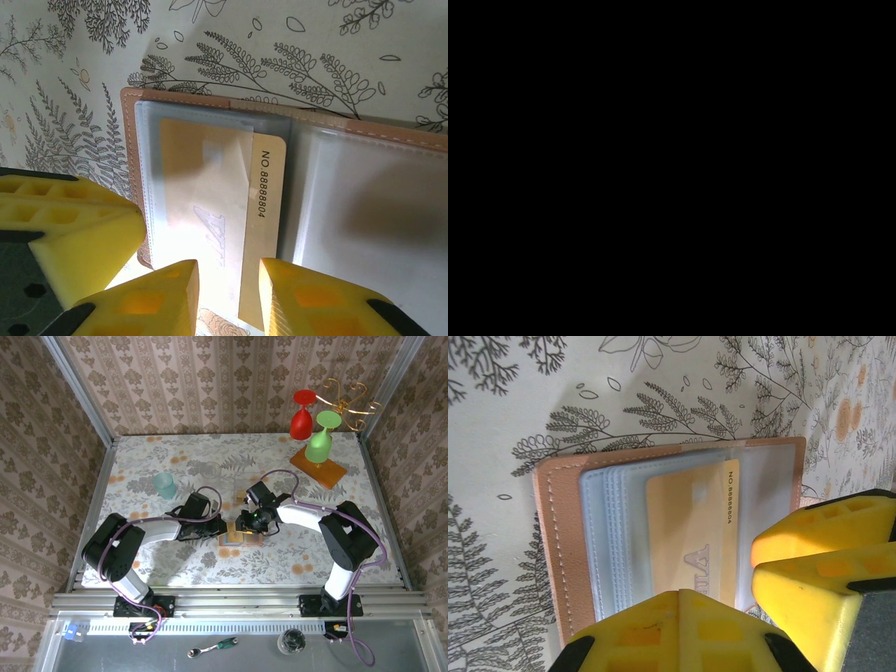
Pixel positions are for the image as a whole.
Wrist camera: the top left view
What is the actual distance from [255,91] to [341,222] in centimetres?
5.3

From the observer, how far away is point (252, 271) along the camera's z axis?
10.9 cm

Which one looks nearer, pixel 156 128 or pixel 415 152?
pixel 415 152

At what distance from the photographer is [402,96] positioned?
75 millimetres

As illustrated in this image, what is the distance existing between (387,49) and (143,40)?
0.313ft

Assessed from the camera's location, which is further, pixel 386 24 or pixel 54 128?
pixel 54 128

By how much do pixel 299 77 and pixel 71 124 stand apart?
0.15 meters

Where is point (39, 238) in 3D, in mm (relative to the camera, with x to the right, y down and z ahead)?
(-57, 22, 83)

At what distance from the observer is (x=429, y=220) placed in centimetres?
7.9

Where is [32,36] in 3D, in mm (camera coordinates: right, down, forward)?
(-118, -81, 165)

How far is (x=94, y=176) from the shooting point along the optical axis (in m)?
0.18

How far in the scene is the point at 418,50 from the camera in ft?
0.23

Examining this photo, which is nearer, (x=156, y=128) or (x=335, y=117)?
(x=335, y=117)

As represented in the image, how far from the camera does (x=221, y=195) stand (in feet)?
0.35

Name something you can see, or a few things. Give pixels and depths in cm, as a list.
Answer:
- card [228,279]: 11.8 cm

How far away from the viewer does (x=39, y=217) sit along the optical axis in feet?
0.30

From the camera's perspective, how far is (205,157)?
4.10 inches

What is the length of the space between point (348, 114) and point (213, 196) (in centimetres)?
5.7
